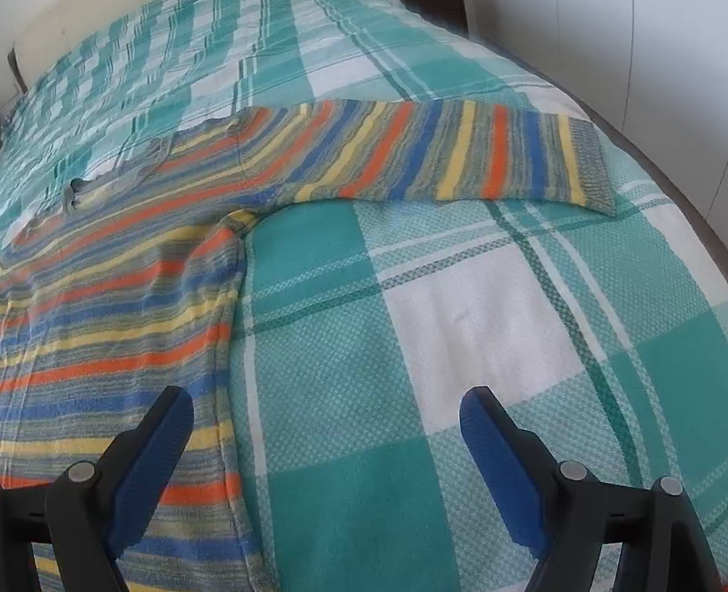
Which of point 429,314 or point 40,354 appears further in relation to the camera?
point 40,354

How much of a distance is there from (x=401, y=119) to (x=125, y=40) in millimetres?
1480

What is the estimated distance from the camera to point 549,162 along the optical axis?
23.4cm

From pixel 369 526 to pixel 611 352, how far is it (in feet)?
0.43

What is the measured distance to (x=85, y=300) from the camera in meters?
0.25

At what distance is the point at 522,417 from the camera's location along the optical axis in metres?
0.15

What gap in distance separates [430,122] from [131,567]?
353 millimetres

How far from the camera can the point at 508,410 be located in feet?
0.49

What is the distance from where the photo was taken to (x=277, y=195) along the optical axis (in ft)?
0.86

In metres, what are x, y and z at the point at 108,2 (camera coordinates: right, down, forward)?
(-1.081, -1.304, 1.032)

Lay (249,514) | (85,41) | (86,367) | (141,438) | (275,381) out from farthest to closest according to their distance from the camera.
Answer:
(85,41), (86,367), (275,381), (249,514), (141,438)

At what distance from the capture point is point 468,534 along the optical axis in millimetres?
127

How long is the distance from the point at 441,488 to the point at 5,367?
0.35m

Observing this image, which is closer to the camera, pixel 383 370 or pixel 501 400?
pixel 501 400

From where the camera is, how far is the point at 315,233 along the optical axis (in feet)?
0.79

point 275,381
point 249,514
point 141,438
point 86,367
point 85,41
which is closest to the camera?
point 141,438

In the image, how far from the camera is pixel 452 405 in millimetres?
159

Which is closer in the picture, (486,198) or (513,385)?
(513,385)

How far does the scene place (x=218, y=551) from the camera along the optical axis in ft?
0.43

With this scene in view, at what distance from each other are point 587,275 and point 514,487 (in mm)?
142

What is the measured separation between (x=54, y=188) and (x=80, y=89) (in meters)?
1.03

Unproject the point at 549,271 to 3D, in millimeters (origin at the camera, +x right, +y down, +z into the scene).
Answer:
(97, -12, 183)

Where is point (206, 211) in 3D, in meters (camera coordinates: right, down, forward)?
(-0.118, -0.064, 0.269)
